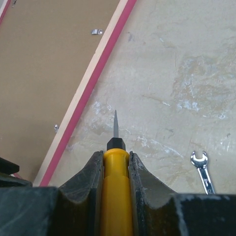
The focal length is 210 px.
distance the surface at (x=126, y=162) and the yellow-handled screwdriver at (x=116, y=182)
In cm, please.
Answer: 2.1 cm
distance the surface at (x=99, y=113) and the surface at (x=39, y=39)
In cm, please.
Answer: 21.6 cm
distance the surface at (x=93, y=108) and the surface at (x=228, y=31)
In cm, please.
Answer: 22.2 cm
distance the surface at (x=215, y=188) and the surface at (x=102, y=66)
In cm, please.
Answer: 24.4 cm
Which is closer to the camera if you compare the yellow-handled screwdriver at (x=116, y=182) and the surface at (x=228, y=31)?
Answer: the yellow-handled screwdriver at (x=116, y=182)
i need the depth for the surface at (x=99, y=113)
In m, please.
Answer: 0.345 m
